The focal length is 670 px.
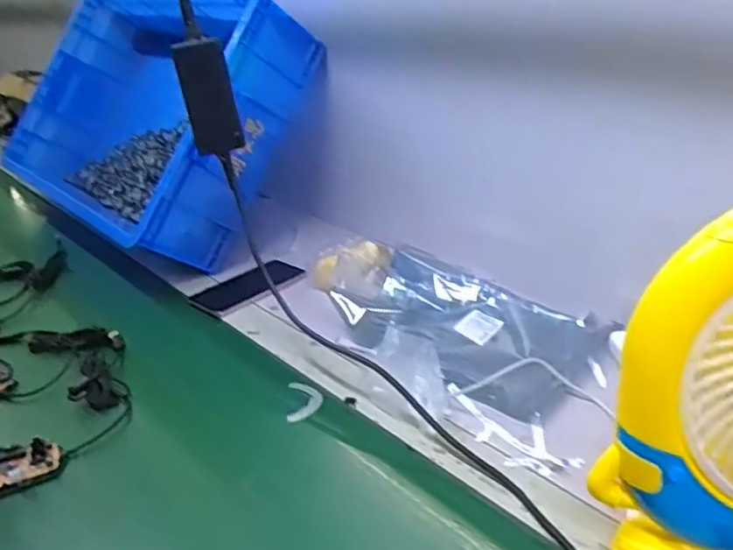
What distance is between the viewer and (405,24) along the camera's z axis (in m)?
1.008

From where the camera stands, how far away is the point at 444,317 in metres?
0.793

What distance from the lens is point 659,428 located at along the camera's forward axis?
0.434 m

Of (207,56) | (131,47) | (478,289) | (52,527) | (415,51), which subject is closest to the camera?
(52,527)

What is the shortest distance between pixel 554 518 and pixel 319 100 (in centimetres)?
68.9

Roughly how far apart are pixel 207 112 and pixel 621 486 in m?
0.515

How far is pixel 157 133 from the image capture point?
3.704 ft

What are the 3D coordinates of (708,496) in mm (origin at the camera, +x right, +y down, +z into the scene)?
(224, 144, 439)

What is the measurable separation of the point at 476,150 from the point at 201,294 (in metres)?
0.528

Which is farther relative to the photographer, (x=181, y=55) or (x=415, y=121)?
(x=415, y=121)

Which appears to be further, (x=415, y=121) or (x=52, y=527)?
(x=415, y=121)

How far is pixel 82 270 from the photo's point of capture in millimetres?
953

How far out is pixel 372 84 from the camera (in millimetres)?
1043

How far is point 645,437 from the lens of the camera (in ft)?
1.444

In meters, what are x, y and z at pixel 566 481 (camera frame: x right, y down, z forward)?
(0.169, 0.174, 0.569)

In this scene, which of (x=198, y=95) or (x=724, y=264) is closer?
(x=724, y=264)

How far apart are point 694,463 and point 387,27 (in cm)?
77.1

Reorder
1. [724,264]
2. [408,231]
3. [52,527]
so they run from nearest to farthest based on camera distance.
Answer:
1. [724,264]
2. [52,527]
3. [408,231]

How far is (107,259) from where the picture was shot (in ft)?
3.114

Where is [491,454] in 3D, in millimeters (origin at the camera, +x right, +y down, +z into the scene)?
(110, 159, 594)

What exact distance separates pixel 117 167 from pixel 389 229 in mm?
481

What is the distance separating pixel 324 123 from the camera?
1.027 m

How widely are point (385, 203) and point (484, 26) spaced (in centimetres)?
31.6
